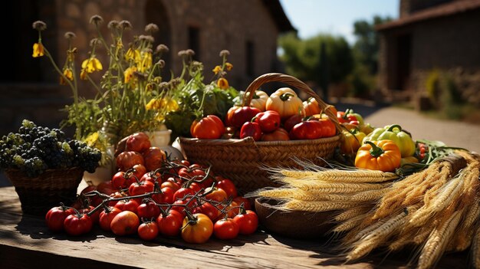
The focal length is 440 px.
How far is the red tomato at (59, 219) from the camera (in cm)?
175.8
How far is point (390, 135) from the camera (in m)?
2.262
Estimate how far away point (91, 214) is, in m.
1.834
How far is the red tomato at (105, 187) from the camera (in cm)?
201.4
